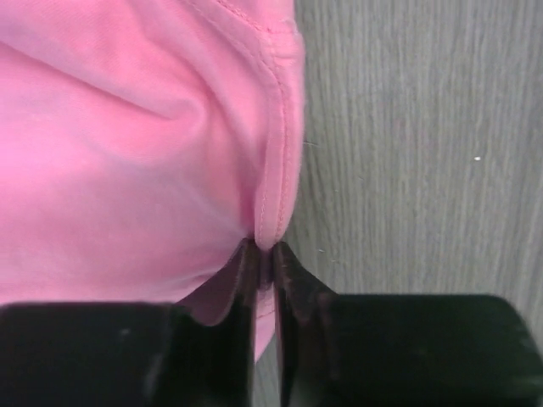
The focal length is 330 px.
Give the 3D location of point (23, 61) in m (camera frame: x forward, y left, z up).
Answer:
(0.117, 0.088, 0.051)

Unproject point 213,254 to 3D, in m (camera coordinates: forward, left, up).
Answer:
(0.145, 0.026, -0.022)

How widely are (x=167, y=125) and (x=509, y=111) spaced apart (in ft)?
0.424

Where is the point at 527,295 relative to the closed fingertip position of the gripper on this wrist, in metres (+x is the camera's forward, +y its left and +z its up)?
(0.009, -0.126, -0.025)

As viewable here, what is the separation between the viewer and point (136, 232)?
14.2cm

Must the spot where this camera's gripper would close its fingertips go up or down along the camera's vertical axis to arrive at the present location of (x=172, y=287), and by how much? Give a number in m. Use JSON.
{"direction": "down", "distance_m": 0.019}

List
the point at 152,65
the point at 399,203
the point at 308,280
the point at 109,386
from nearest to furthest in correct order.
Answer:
1. the point at 109,386
2. the point at 308,280
3. the point at 152,65
4. the point at 399,203

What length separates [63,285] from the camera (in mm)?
150

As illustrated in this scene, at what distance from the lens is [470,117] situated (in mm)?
127

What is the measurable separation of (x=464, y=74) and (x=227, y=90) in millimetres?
86

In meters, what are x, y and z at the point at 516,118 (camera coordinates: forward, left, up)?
(0.127, -0.094, 0.033)

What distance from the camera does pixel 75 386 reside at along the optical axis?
0.029m

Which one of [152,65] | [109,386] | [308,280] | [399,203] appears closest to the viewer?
[109,386]

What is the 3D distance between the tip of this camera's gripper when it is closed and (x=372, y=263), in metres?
0.050

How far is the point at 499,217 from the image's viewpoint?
143mm

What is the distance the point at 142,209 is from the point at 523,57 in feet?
0.509

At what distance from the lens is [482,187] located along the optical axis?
5.42 inches

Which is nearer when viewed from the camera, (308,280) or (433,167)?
(308,280)

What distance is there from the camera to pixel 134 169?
0.420 feet

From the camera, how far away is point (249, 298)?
8.6 centimetres

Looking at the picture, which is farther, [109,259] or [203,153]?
[109,259]

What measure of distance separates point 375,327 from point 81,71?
0.413 feet

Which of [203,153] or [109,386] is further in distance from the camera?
[203,153]

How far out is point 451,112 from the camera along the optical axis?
0.413 ft

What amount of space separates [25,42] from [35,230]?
74 mm

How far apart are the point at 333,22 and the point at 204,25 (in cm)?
4.4

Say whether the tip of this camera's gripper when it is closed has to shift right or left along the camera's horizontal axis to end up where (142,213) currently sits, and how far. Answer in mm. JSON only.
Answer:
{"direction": "left", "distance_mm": 50}
